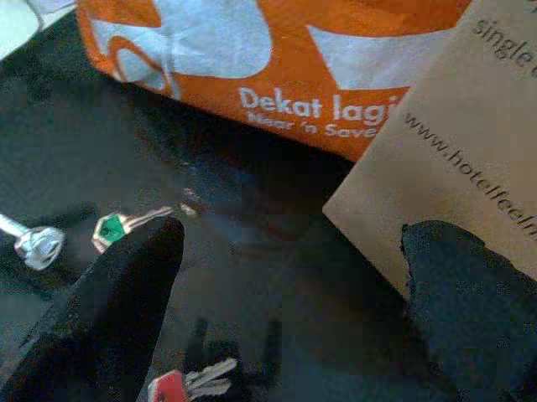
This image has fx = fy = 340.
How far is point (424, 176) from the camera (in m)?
0.162
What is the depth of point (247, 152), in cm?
27.1
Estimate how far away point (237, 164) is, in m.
0.266
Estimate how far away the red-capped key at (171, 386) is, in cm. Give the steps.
Actual size ≈ 1.9 cm
Edge pixels: (150, 386), (184, 386)
Size in pixels = 184 - 150 = 34 px
Depth = focal length × actual size / size in pixels = 340 × 1.9 / 34 = 19.0 cm
